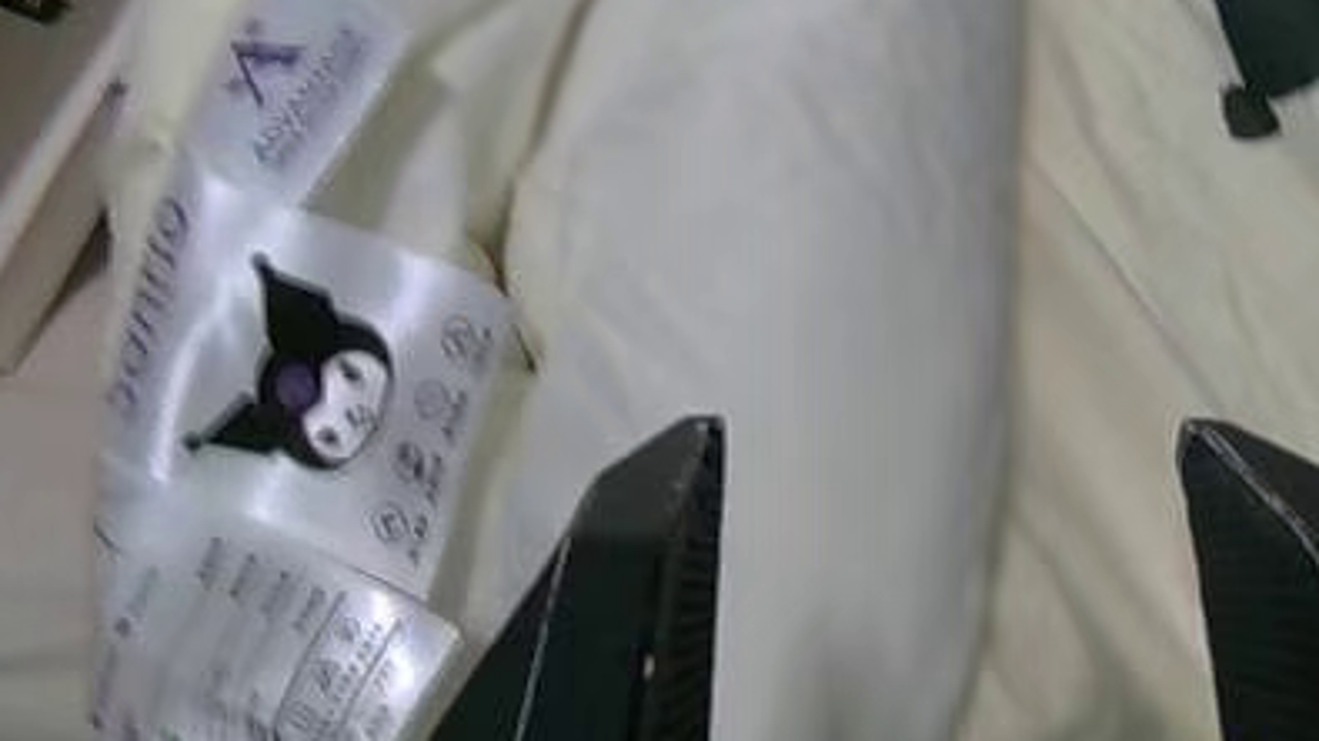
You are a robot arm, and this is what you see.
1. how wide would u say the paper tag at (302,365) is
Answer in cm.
7.0
